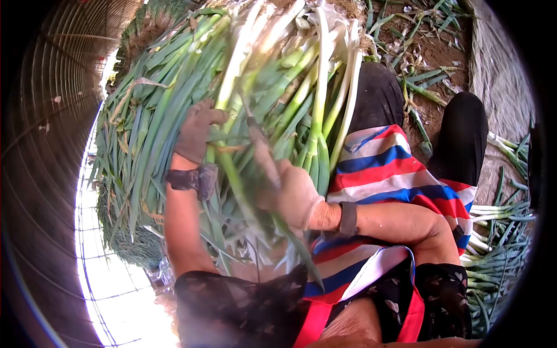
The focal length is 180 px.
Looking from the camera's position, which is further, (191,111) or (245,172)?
(245,172)

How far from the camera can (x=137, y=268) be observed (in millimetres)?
2100

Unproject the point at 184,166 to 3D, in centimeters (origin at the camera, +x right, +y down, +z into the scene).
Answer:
(-15.2, -0.5, 29.0)

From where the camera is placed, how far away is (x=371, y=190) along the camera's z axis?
1.010ft

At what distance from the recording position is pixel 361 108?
0.325 meters

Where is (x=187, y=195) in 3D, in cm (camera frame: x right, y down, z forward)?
(-15.3, 4.7, 30.1)

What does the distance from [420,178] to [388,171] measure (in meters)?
0.080

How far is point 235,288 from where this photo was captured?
0.226m

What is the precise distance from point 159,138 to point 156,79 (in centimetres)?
15.8

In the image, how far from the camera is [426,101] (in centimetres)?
50.6

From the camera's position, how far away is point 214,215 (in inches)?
15.26

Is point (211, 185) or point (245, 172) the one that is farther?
point (245, 172)

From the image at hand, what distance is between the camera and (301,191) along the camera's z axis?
0.250m

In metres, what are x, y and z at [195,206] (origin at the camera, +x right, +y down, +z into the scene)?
(-0.152, 0.074, 0.329)

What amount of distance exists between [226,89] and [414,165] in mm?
414

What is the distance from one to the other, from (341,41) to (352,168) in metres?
0.313

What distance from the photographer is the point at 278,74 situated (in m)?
0.365

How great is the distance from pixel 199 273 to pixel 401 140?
0.447m

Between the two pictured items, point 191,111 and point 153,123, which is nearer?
point 191,111

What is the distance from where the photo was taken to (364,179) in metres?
0.324

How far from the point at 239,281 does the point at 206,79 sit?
17.14 inches
